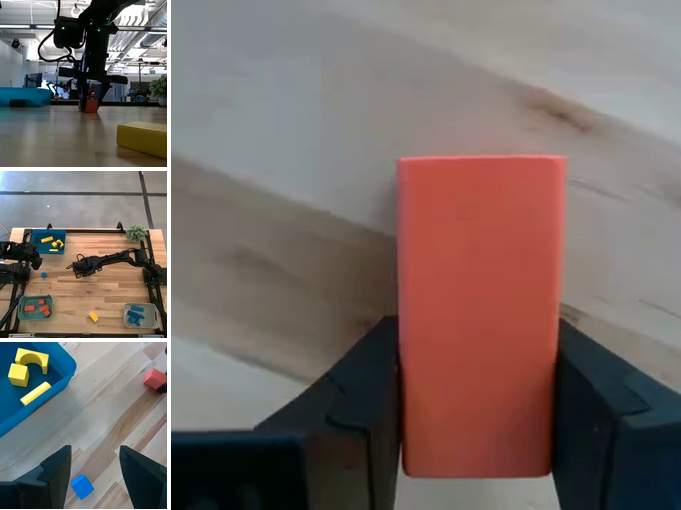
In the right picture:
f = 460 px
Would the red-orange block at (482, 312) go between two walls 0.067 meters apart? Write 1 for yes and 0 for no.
1
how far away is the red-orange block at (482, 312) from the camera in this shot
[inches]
It's 3.1 inches away.
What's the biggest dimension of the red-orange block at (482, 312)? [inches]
It comes to about 2.3 inches.
